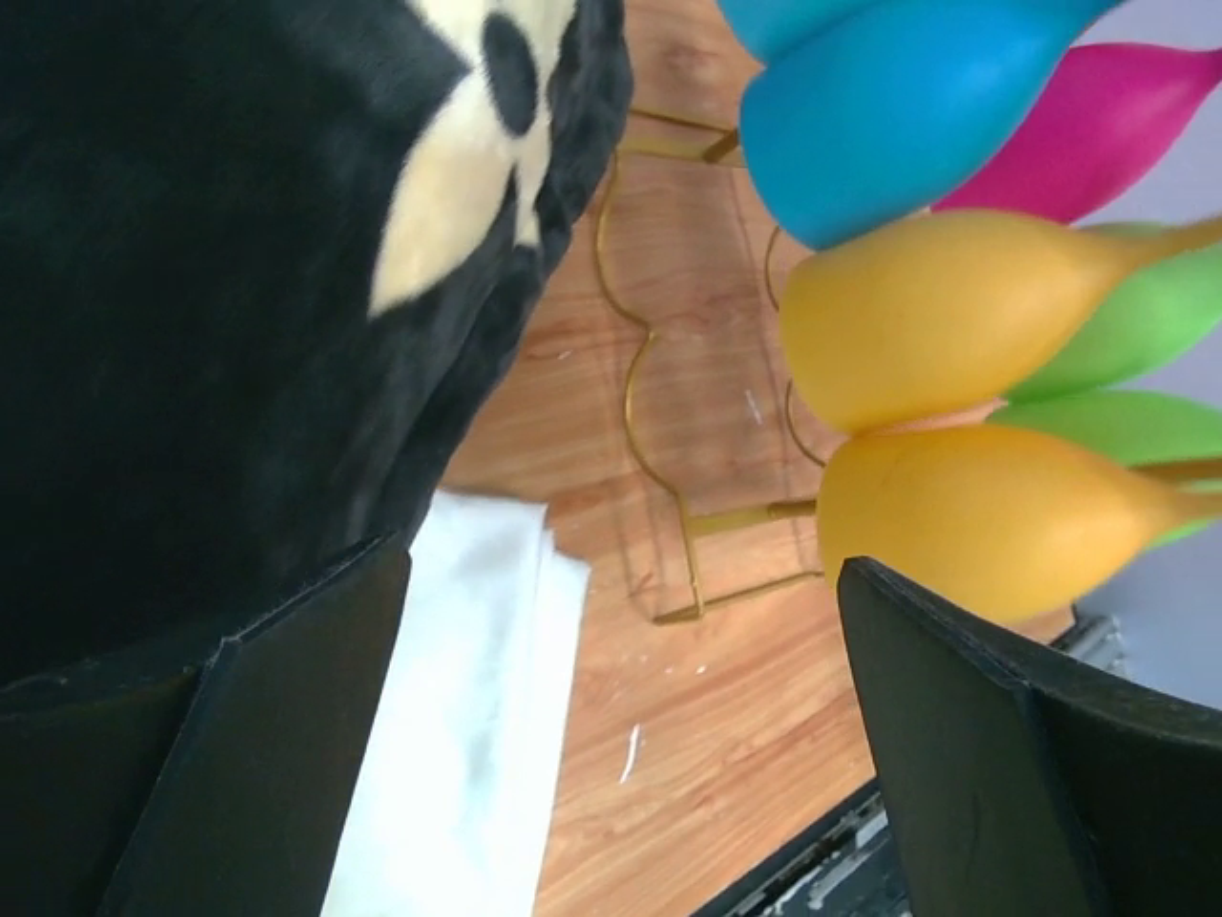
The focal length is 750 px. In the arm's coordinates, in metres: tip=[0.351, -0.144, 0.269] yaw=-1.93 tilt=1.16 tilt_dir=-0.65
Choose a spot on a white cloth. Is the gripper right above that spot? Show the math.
White cloth: pixel (447, 826)
Spot straight below the gripper: (332, 587)
Error right in the picture ~ 0.062 m
Error up in the picture ~ -0.112 m
Picture right, in the arm's axes = (cos(yaw), sin(yaw)) = (cos(-1.93), sin(-1.93)) = (-0.352, -0.936)
Picture up, in the arm's axes = (-sin(yaw), cos(yaw)) = (0.936, -0.352)
Move = error right * picture right + error up * picture up = 0.062 * (-0.352, -0.936) + (-0.112) * (0.936, -0.352) = (-0.127, -0.019) m
Target = tip + move = (0.351, -0.144) + (-0.127, -0.019) = (0.224, -0.163) m
Distance to move = sqrt((-0.127)**2 + (-0.019)**2) = 0.128 m
Lined up (within 0.02 m)? 0.128 >= 0.02, so no
